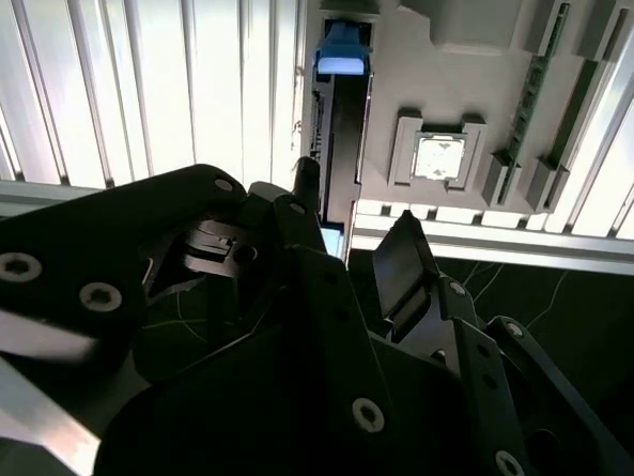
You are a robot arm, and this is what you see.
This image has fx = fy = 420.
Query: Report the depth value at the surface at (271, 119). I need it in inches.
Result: 12.9 inches
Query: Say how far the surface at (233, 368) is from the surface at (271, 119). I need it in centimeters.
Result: 28.2 centimeters
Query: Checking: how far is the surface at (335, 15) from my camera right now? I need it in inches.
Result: 9.8 inches
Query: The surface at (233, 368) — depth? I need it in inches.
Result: 2.8 inches
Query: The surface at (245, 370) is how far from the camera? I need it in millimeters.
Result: 72 millimeters
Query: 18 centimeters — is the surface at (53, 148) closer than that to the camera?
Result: no
